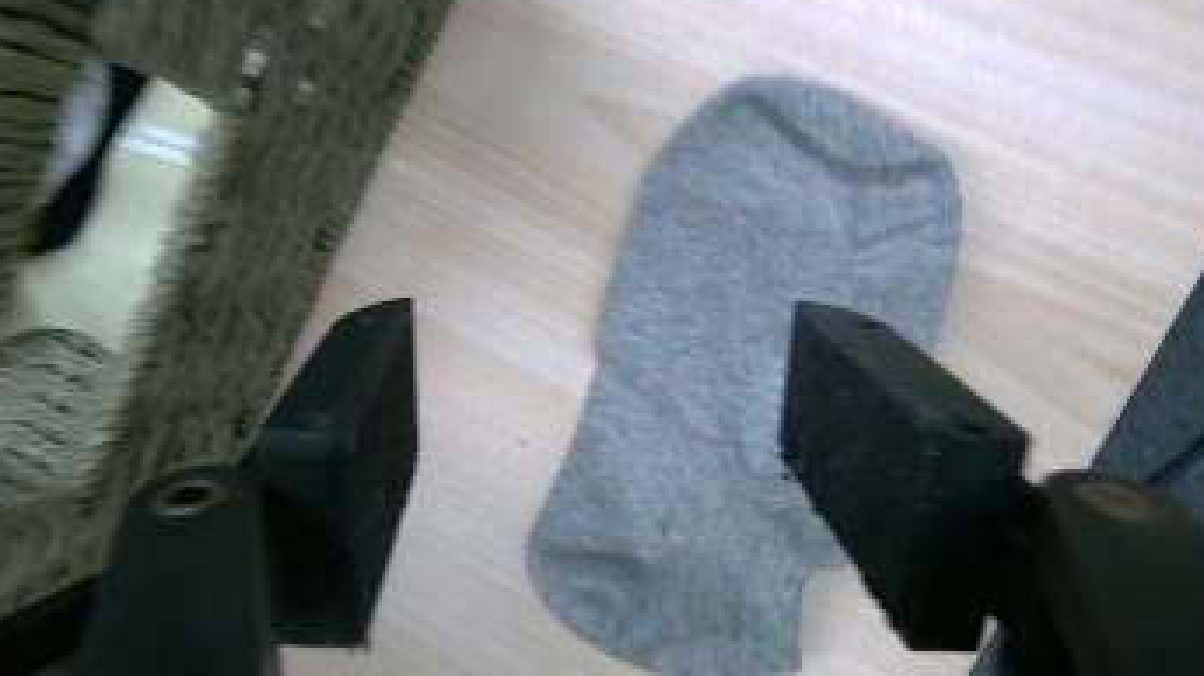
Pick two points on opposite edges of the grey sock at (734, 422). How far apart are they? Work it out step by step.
Actual span ≈ 15.0 cm
Opposite edges: (652, 671), (842, 100)
Span in pixels = sqrt((842 - 652)^2 + (671 - 100)^2) = 602 px
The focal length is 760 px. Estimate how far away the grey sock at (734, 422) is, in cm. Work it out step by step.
Distance = focal length * actual span / span in pixels = 760 * 15.0 / 602 = 18.9 cm
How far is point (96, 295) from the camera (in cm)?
20.3
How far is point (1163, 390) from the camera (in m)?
0.794
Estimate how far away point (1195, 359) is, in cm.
78.6
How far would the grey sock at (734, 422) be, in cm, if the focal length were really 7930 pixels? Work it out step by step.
Distance = focal length * actual span / span in pixels = 7930 * 15.0 / 602 = 197.6 cm
